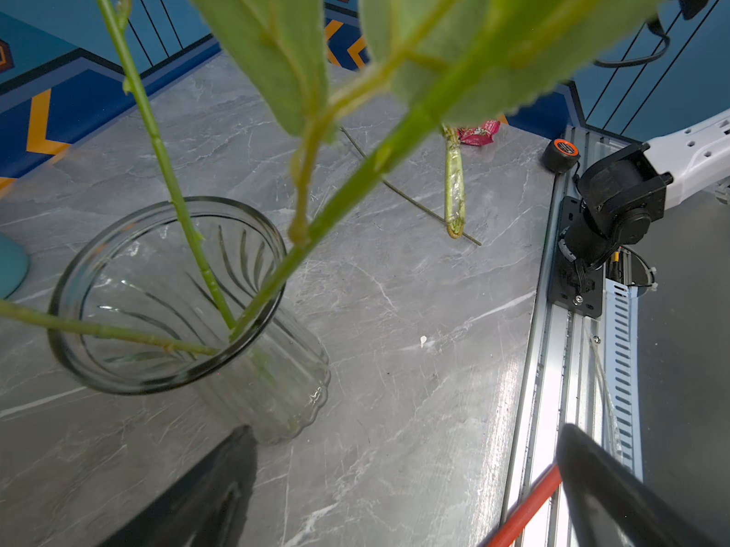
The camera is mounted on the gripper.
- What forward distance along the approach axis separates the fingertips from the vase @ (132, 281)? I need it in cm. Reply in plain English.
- Measured along the approach axis, the fingertips are short of the vase @ (132, 281) by 8.5 cm.
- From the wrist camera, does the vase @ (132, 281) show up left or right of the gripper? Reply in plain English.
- To grasp the vase @ (132, 281), the jaws have to slide left.
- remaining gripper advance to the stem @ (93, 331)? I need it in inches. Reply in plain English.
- The approach-axis offset between the TCP and the stem @ (93, 331) is 1.9 in.
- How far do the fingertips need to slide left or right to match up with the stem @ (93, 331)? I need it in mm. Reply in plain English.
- The off-center distance of the stem @ (93, 331) from the gripper centerline is 136 mm left.
